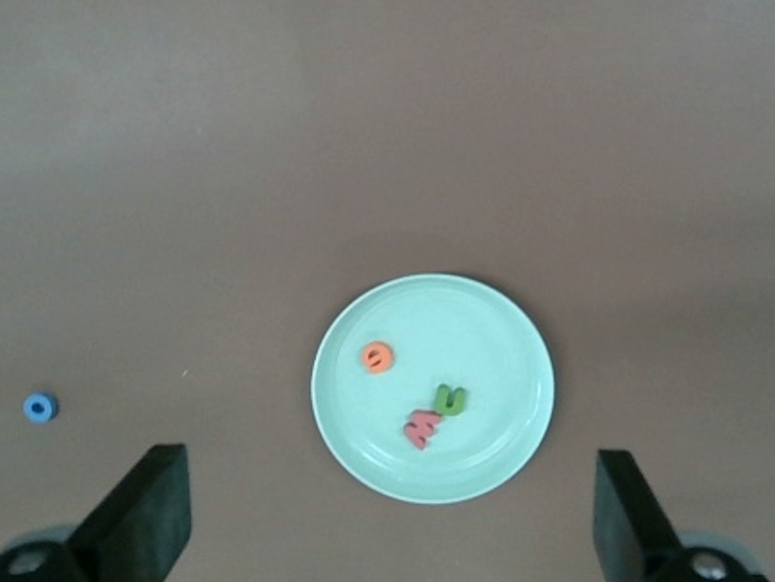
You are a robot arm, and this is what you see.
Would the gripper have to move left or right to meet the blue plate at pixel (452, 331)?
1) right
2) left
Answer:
1
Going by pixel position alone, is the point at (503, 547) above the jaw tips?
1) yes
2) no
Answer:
2
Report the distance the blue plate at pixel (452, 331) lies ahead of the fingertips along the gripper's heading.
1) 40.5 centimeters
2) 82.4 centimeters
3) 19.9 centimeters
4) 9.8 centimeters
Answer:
1
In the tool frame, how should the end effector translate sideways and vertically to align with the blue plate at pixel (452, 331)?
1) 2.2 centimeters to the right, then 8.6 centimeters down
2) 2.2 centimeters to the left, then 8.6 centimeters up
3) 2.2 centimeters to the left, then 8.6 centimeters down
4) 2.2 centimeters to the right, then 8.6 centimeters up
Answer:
1
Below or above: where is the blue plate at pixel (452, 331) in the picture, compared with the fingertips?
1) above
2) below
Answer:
1
